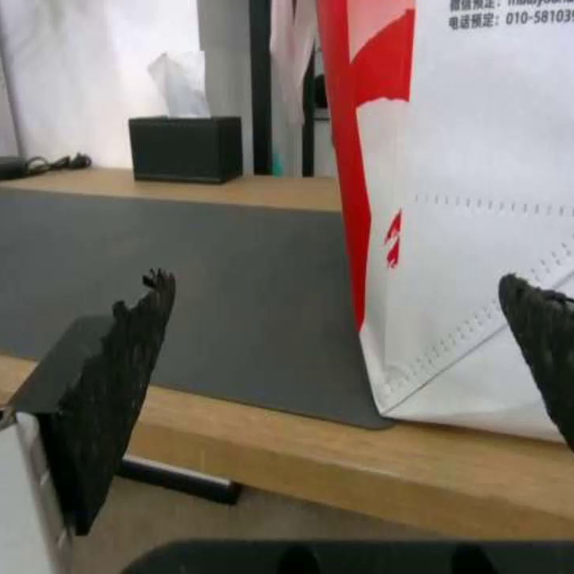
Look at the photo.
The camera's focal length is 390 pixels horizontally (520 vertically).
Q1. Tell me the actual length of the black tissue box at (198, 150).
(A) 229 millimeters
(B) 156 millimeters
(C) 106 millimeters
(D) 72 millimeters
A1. (A)

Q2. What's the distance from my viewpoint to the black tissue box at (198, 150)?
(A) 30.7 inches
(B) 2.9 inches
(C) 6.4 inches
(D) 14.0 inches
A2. (A)

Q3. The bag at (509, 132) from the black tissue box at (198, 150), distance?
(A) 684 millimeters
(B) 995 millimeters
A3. (A)

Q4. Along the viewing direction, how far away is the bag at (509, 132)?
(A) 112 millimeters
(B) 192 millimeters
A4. (B)

